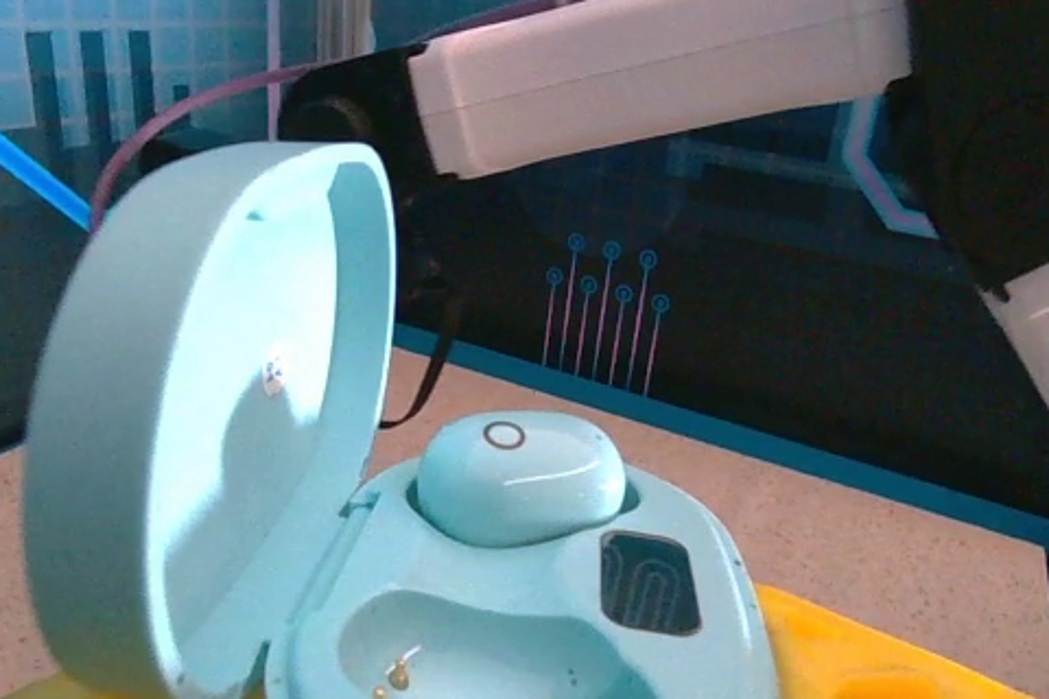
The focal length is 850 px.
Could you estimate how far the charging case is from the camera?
~0.063 metres
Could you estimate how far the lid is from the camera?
~0.066 metres
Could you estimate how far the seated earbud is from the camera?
~0.080 metres
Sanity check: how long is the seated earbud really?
~0.021 metres
